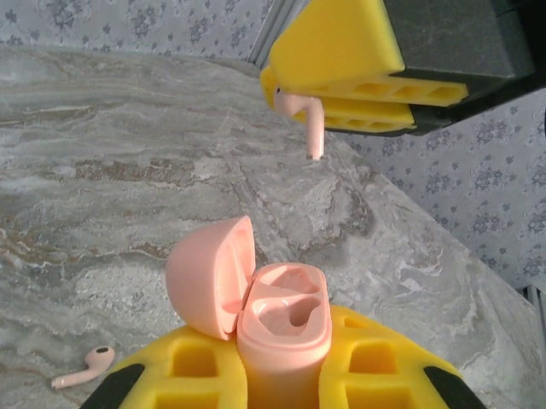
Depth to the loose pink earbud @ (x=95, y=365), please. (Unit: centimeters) 19.1
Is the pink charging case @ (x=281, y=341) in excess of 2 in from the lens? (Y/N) Y
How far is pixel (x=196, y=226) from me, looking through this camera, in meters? 0.317
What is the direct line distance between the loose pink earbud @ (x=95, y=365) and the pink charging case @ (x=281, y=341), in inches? 7.0
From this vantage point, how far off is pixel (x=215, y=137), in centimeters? 44.2
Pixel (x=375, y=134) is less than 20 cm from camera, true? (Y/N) Y
